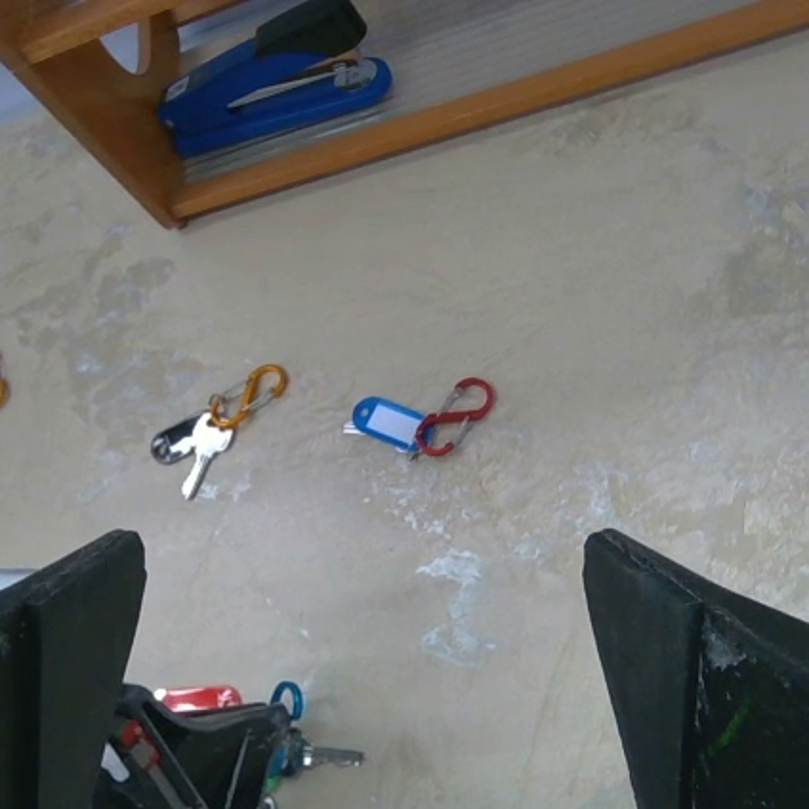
If the photo were cut vertically halfway between the silver key @ <212, 439> and the red carabiner @ <462, 386>, would the silver key @ <212, 439> be on the left or right piece?
Left
Suppose the robot wants the silver key @ <212, 439> to leave its view as fast as possible. Should it rotate the camera right or left?
Right
